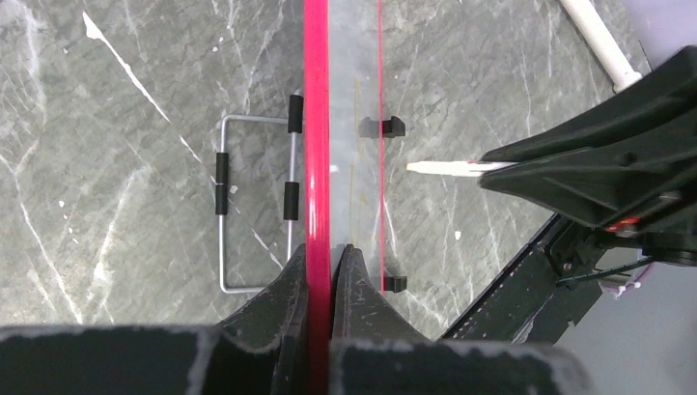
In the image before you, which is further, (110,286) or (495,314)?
(495,314)

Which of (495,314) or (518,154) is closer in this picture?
(518,154)

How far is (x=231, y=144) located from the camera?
0.362 metres

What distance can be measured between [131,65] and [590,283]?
570 mm

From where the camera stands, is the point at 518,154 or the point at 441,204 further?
the point at 441,204

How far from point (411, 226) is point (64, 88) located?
32.6 cm

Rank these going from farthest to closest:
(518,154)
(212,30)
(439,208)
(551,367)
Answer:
(439,208), (212,30), (518,154), (551,367)

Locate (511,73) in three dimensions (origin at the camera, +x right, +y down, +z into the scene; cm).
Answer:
(19.4, -14.7, 49.8)

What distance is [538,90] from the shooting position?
0.515 m

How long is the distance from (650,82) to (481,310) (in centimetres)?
31.2

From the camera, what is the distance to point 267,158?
0.375m

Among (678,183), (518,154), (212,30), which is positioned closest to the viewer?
(678,183)

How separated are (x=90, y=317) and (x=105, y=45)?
0.692 ft

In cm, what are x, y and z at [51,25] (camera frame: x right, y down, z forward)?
(-22.3, -12.9, 31.2)

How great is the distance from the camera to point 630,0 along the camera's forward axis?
0.597m

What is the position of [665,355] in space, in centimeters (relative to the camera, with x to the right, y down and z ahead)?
(47.0, 23.5, 60.5)

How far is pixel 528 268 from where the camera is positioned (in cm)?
49.6

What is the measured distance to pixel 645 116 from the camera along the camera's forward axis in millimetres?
217

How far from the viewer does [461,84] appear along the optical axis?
467mm

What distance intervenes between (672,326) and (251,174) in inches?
25.91

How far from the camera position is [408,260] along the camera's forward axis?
431 mm

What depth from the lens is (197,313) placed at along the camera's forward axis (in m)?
0.345

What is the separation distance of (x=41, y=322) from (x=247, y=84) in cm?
24.5
